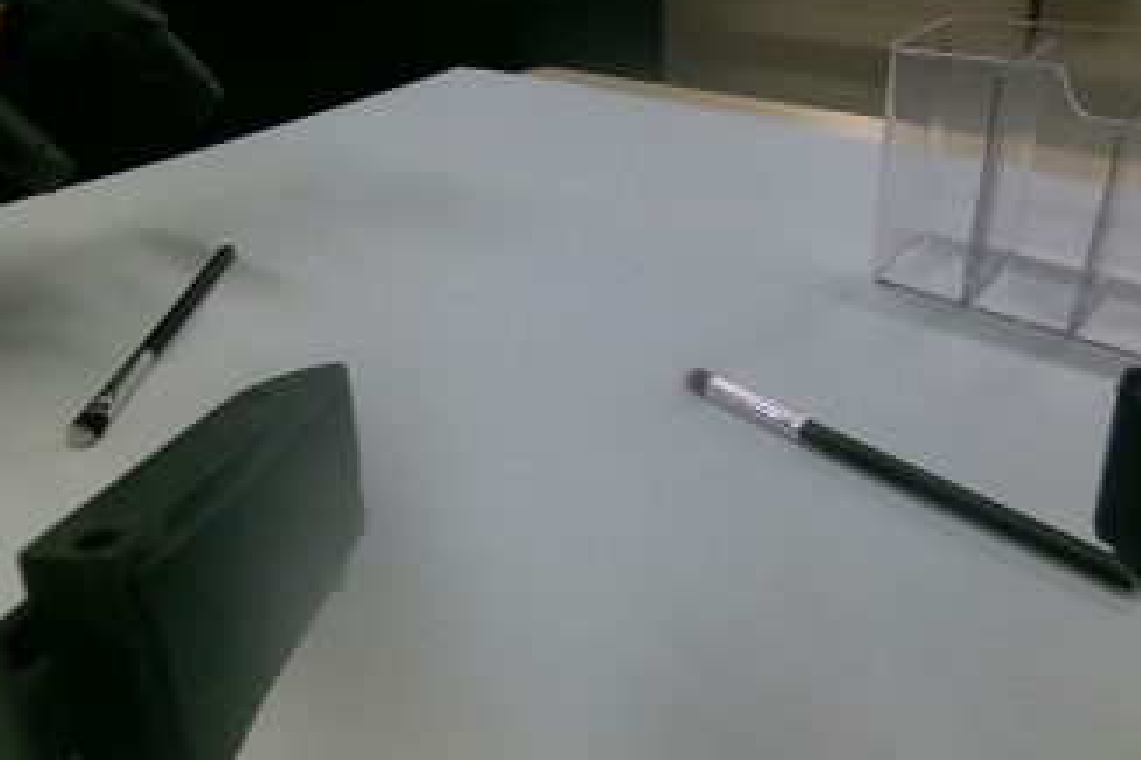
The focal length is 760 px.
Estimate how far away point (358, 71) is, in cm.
99.9
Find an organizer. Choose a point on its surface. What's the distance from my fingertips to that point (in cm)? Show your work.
Where the fingertips would meet: pixel (717, 382), depth ≈ 11.2 cm
Organizer: pixel (1086, 141), depth ≈ 25.2 cm
Ahead = object depth - fingertip depth = 25.2 - 11.2 = 14.0 cm
Right of the fingertips ≈ 13.4 cm
Down from the fingertips ≈ -7.2 cm
Total distance = sqrt(ahead^2 + right^2 + down^2) = sqrt(14.0^2 + 13.4^2 + (-7.2)^2) = 20.7 cm
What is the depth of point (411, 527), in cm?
23.4
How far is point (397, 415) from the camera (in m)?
0.281
